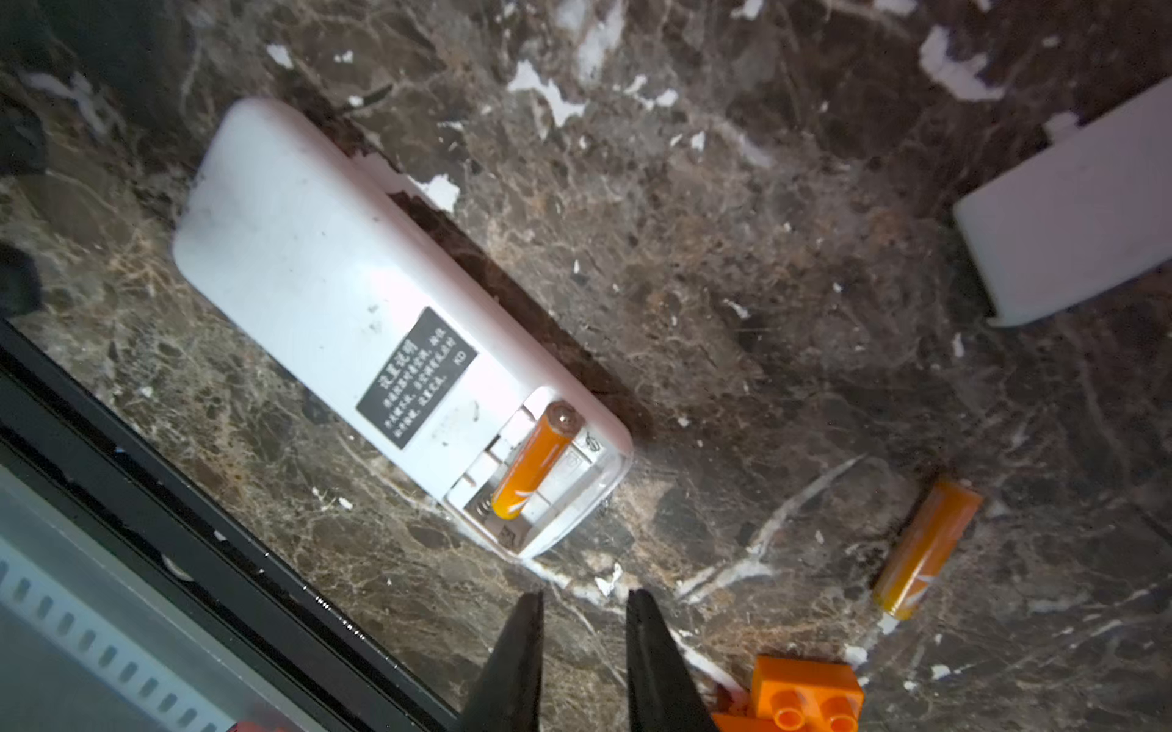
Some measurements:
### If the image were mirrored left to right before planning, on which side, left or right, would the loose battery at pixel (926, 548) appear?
left

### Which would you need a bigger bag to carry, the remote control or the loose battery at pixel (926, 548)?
the remote control

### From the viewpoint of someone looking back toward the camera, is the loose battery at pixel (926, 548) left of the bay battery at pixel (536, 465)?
yes

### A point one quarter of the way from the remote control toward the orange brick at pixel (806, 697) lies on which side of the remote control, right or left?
right

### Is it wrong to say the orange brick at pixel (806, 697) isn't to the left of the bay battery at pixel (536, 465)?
no

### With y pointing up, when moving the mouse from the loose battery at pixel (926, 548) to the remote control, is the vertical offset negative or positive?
positive

